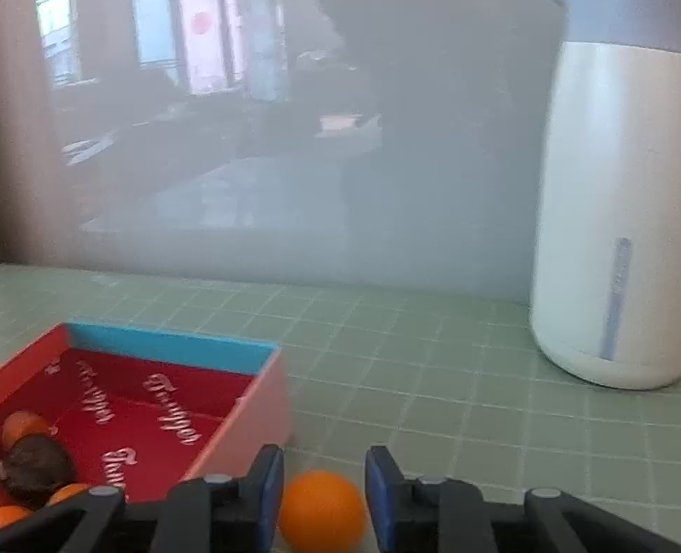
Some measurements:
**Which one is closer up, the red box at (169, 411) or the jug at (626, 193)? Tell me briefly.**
The jug, it seems.

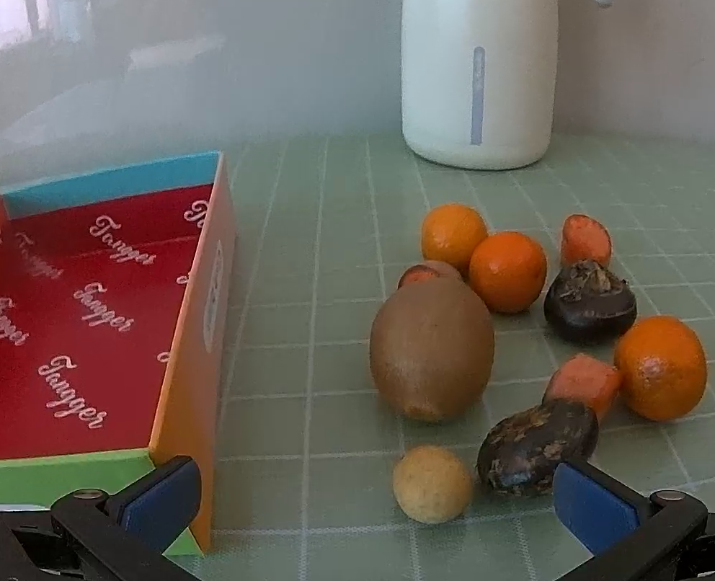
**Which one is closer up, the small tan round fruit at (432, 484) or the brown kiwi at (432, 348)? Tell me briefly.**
The small tan round fruit, it seems.

